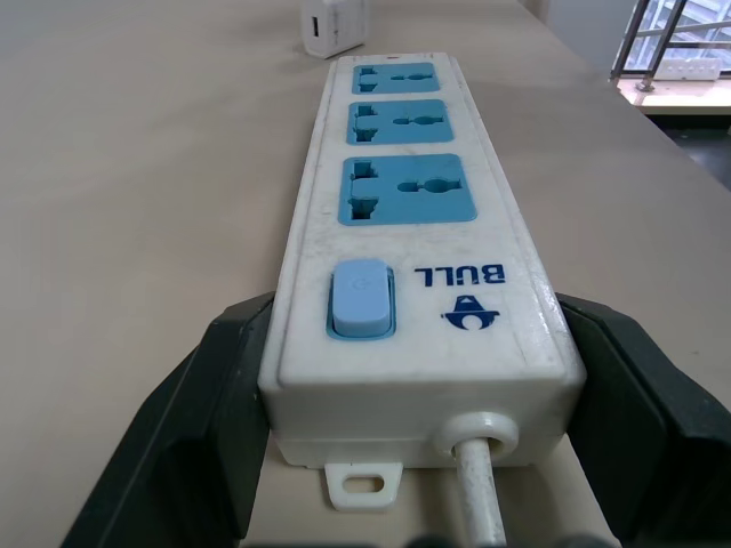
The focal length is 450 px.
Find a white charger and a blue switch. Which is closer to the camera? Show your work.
White charger: at (334, 25), depth: about 26.6 cm
Blue switch: at (361, 280), depth: about 8.7 cm
Comparison: 8.7 < 26.6
Closer: blue switch
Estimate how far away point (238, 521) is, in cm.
6.9
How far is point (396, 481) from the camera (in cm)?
8.8
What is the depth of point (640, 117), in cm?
22.1
